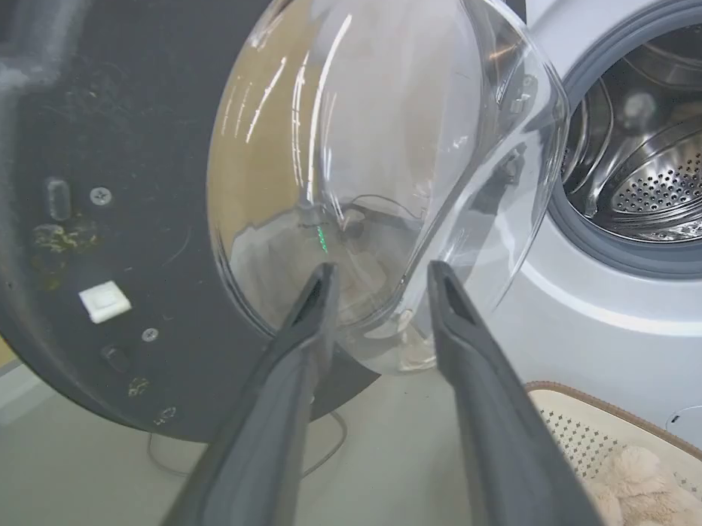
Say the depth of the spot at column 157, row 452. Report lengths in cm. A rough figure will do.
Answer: 63
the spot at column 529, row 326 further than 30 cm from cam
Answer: Yes.
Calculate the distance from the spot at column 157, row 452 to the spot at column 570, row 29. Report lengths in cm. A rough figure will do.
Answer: 84
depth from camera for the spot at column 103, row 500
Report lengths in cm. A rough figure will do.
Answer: 55
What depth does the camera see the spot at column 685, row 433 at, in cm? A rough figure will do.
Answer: 53
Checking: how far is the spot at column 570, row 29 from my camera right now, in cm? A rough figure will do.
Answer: 38
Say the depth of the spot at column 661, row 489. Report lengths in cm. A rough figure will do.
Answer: 40
